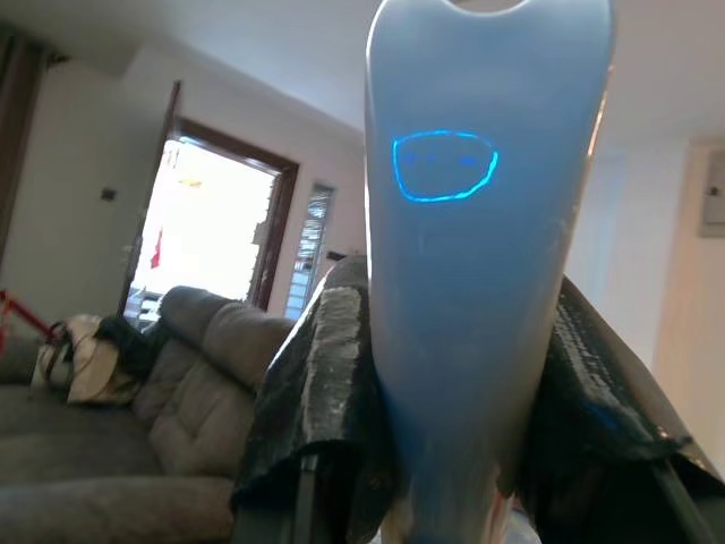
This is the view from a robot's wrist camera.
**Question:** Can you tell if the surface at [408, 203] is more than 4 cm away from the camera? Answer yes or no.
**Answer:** yes

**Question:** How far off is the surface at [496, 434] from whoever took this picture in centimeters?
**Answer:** 6.0 cm

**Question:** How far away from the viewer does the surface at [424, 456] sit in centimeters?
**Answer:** 6.1 cm

